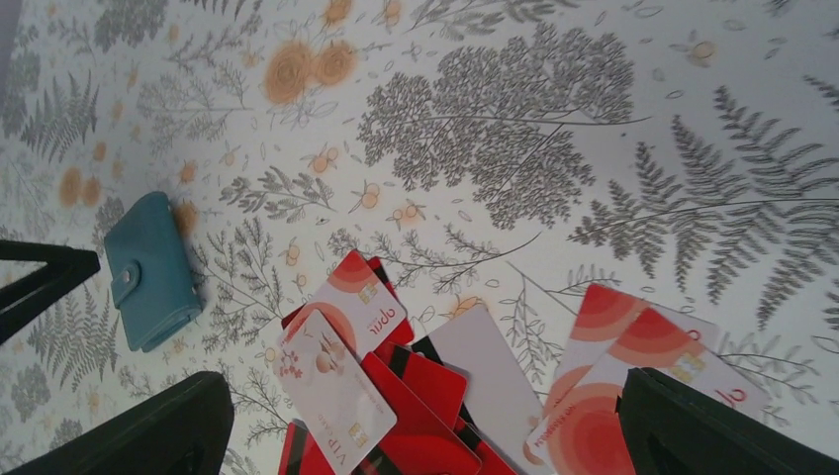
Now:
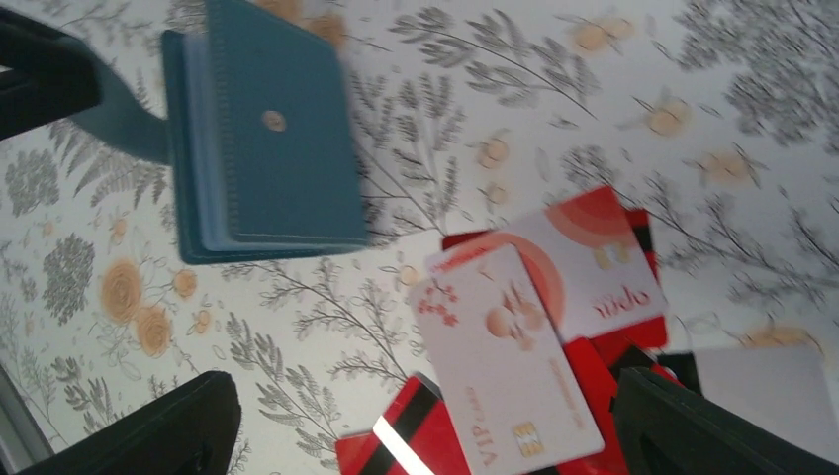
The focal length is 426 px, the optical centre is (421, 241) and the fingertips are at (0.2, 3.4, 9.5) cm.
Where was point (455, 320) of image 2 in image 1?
[301, 372]
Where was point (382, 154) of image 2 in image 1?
[235, 280]
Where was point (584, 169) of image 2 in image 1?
[340, 245]
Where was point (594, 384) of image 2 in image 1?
[382, 380]
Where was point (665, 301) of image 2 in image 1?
[404, 309]
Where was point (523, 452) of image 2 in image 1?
[359, 445]
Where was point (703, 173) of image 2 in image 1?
[398, 222]
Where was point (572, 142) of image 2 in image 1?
[329, 230]
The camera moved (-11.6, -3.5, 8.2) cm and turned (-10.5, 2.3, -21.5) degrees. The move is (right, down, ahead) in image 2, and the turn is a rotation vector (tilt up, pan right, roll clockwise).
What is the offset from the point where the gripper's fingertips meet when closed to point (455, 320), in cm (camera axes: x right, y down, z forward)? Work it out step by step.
Same point in image 1: (301, 372)
Lens distortion: small
Without the rotation = (301, 372) rotated by (10.5, -2.3, 21.5) degrees = (261, 239)
Shift in x = 261 - 455 = -194 px
Pixels from centre = 261 - 421 = -160 px
Depth = (focal length · move right - pixels from centre · move ahead) / shift = (426 · (-11.6) - (-160) · 8.2) / (-194) = (-4941.6 - (-1312)) / (-194) = -3629.6 / (-194) = 18.7 cm
Right of the camera = (x - centre x) · depth / focal length = (455 - 421) · 18.7 / 426 = 1.5 cm
Down from the camera = (y - centre y) · depth / focal length = (320 - 241) · 18.7 / 426 = 3.5 cm
From the fingertips = (right, down, depth) - fingertips = (1.5, 3.5, 18.7) - (0.2, 3.4, 9.5) = (1.3, 0.1, 9.2) cm
Between the fingers? no
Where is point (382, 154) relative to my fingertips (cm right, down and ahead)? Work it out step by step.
Same point in image 1: (235, 280)
Lens distortion: small
Without the rotation = (235, 280) rotated by (10.5, -2.3, 21.5) degrees = (225, 127)
Shift in x = 225 - 382 = -157 px
Pixels from centre = 225 - 421 = -196 px
Depth = (focal length · move right - pixels from centre · move ahead) / shift = (426 · (-11.6) - (-196) · 8.2) / (-157) = (-4941.6 - (-1607.2)) / (-157) = -3334.4 / (-157) = 21.2 cm
Right of the camera = (x - centre x) · depth / focal length = (382 - 421) · 21.2 / 426 = -1.9 cm
Down from the camera = (y - centre y) · depth / focal length = (154 - 241) · 21.2 / 426 = -4.3 cm
From the fingertips = (right, down, depth) - fingertips = (-1.9, -4.3, 21.2) - (0.2, 3.4, 9.5) = (-2.1, -7.7, 11.7) cm
Between the fingers? no
